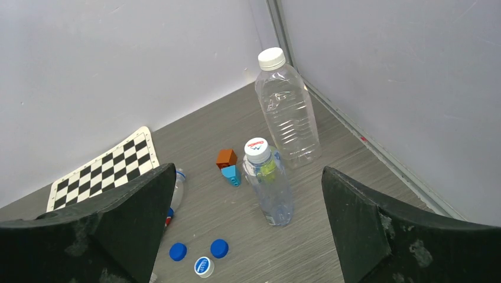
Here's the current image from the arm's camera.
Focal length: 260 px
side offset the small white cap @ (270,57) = 3.0 cm to the right
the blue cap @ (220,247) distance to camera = 43.6 cm
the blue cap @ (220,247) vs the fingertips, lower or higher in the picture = lower
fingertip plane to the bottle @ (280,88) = 23.8 cm
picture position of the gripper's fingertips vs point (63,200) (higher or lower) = higher
